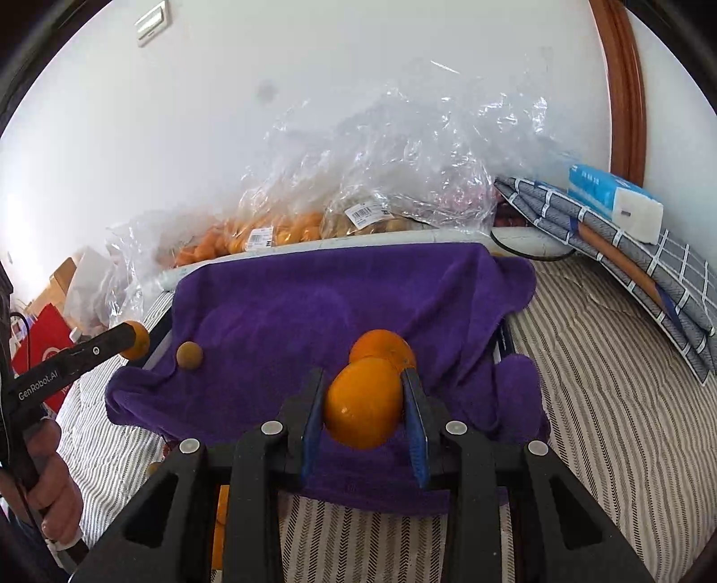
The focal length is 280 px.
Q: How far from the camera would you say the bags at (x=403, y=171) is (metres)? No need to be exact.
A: 0.31 m.
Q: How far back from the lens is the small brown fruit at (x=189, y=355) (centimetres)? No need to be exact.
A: Around 21 cm.
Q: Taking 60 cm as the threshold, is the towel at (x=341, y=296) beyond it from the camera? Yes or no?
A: no
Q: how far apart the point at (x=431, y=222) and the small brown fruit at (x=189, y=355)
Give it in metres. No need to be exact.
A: ~0.27 m
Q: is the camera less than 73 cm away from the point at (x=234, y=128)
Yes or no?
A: yes
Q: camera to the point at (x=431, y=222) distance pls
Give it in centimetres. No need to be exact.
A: 28 cm, roughly.
